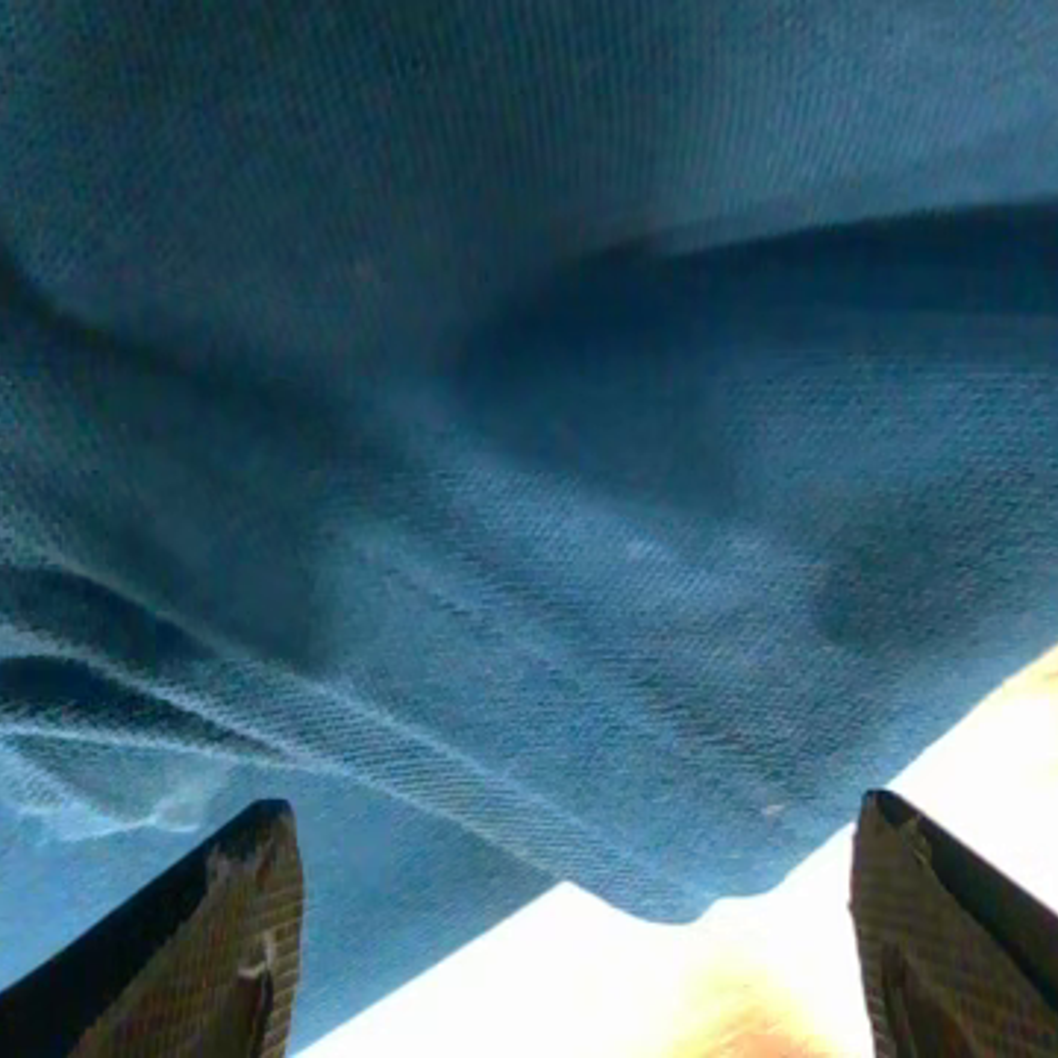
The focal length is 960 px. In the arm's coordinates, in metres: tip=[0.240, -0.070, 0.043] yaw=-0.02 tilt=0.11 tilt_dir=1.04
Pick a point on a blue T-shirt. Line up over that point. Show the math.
Blue T-shirt: pixel (518, 442)
Going straight down, the gripper lands at: (553, 667)
Offset right in the picture ~ -0.005 m
Offset up in the picture ~ 0.033 m
Picture right, in the arm's axes = (cos(yaw), sin(yaw)) = (cos(-0.02), sin(-0.02)) = (1.000, -0.020)
Picture up, in the arm's axes = (-sin(yaw), cos(yaw)) = (0.020, 1.000)
Move = offset right * picture right + offset up * picture up = -0.005 * (1.000, -0.020) + 0.033 * (0.020, 1.000) = (-0.004, 0.033) m
Goal = tip + move = (0.240, -0.070) + (-0.004, 0.033) = (0.236, -0.037) m
Length of the move = sqrt((-0.004)**2 + 0.033**2) = 0.033 m
Lined up already (within 0.02 m)? 0.033 >= 0.02, so no
